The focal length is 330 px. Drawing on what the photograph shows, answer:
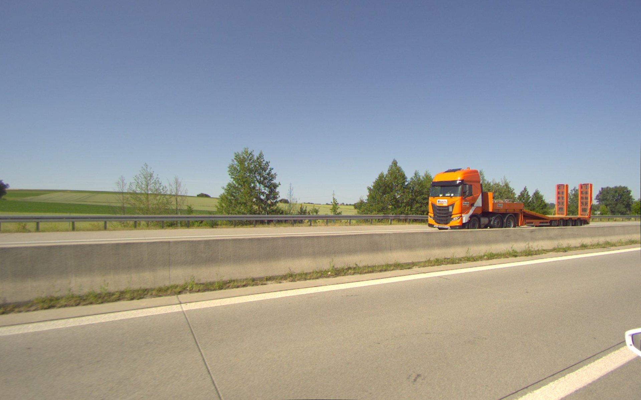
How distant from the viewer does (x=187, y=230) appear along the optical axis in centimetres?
1595

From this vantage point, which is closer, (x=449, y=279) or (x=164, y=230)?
(x=449, y=279)

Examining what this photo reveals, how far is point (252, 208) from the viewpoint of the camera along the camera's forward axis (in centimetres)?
2353

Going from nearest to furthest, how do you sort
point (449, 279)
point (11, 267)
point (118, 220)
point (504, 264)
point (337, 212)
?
point (11, 267), point (449, 279), point (504, 264), point (118, 220), point (337, 212)

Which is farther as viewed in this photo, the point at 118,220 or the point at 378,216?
the point at 378,216

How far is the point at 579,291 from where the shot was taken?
585cm

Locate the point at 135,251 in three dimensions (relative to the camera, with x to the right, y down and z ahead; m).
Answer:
(-3.08, 0.78, 5.38)

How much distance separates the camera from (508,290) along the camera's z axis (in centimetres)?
570

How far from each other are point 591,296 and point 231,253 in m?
6.24

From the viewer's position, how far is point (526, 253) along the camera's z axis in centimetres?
1032

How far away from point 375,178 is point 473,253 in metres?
24.5

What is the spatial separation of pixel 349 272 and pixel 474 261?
12.5 feet

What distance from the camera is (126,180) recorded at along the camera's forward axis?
22033 millimetres

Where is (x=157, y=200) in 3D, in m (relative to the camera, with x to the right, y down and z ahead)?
(-11.15, -0.11, 22.10)

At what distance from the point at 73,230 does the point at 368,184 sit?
25.4 metres

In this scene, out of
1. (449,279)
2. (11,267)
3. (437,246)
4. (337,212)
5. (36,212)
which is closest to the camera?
(11,267)

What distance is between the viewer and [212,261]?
19.4ft

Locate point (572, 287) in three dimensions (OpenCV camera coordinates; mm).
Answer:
(4611, 1510, 6068)

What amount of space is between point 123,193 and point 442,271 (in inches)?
875

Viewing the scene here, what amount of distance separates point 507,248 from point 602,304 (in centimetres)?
541

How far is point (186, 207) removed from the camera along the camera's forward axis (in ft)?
76.8

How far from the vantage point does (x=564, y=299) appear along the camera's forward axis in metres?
5.27
